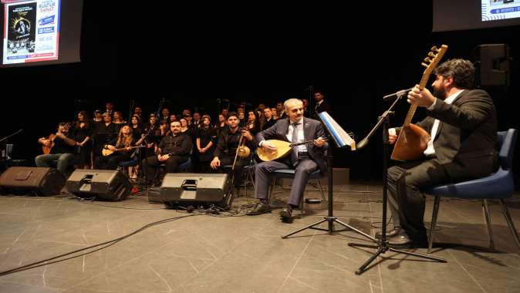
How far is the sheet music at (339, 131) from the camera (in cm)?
210.7
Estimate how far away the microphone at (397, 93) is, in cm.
175.5
